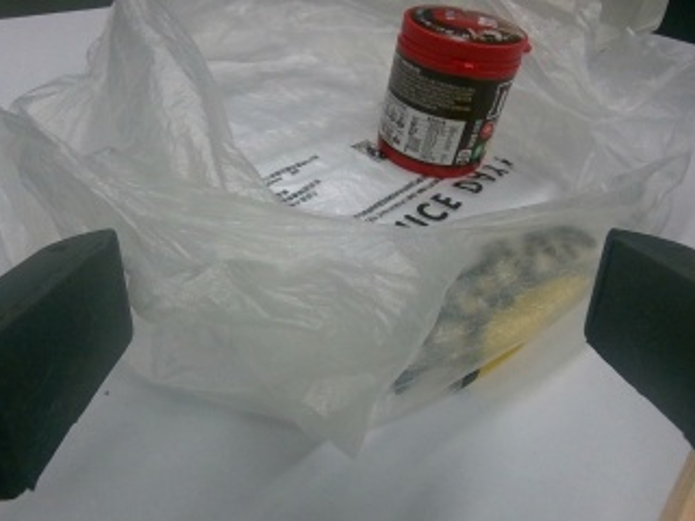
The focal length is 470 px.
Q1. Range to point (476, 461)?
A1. ~0.151 metres

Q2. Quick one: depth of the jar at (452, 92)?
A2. ~0.235 metres

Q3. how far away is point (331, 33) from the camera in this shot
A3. ~0.332 metres

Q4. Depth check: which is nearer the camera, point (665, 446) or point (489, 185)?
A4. point (665, 446)

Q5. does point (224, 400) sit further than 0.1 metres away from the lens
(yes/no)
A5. yes

